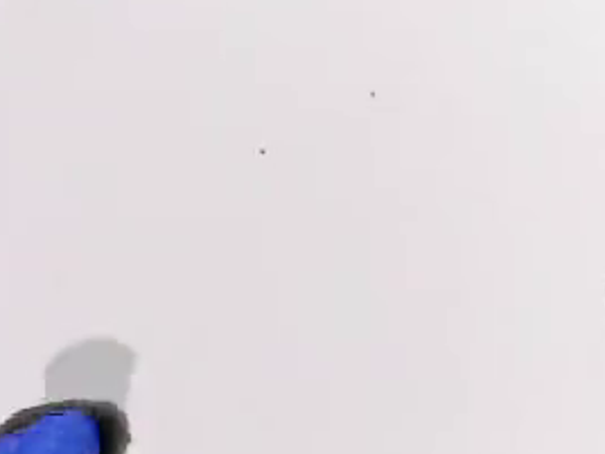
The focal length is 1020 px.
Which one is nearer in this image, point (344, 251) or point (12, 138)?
point (344, 251)

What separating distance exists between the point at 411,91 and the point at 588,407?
0.05 meters

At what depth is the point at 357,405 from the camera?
13.8 cm

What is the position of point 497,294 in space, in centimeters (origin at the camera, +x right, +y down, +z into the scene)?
(2.5, 0.9, 13.5)

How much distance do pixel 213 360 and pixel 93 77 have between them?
0.224 ft

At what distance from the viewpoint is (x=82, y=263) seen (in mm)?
176

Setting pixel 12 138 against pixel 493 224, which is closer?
pixel 493 224

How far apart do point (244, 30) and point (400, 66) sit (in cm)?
3.3

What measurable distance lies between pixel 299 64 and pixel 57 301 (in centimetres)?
5.8

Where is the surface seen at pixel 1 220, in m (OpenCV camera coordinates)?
(-0.058, -0.002, 0.193)

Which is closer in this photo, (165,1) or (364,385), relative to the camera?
(364,385)

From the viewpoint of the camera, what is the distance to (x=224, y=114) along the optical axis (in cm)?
17.2

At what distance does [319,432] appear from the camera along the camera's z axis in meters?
0.14

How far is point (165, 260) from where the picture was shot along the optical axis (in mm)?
167

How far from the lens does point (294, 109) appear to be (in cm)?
16.5

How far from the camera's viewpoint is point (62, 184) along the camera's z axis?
187mm

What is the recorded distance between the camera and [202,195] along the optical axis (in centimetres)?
16.8

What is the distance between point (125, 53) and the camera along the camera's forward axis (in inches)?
7.55

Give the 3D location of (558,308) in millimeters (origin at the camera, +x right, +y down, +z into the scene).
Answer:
(31, 10, 130)

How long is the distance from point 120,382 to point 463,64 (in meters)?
0.07

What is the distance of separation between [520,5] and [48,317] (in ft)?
0.30
